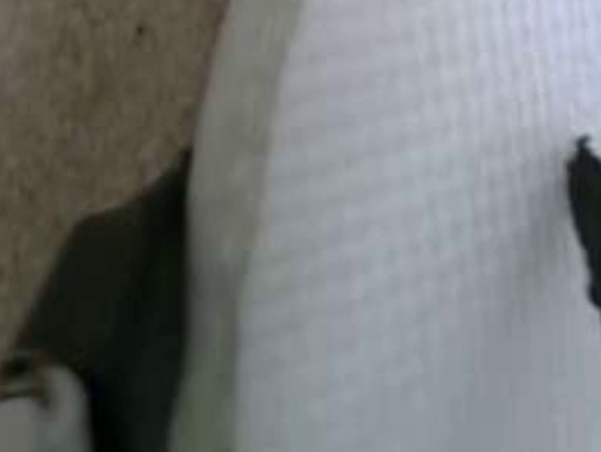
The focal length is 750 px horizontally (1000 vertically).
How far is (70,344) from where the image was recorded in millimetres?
86

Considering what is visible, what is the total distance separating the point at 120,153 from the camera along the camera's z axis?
0.14 metres

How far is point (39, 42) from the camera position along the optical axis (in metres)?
0.14

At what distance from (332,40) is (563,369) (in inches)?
2.60

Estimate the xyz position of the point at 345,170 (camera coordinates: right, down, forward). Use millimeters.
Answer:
(8, -7, 125)

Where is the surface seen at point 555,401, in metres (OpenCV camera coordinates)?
(0.049, 0.025, 0.143)

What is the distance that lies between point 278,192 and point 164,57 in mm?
39

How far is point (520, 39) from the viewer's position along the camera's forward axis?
134 mm

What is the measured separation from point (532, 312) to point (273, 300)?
0.166 ft

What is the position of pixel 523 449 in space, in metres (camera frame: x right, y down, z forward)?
(0.043, 0.032, 0.142)

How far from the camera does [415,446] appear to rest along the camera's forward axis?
13.5 centimetres

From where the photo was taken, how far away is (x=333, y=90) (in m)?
0.12

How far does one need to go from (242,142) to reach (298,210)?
12 mm

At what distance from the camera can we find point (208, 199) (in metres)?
0.12

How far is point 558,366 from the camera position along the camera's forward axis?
0.14 m

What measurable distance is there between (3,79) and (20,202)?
0.02 metres

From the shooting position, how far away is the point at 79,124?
0.471 ft
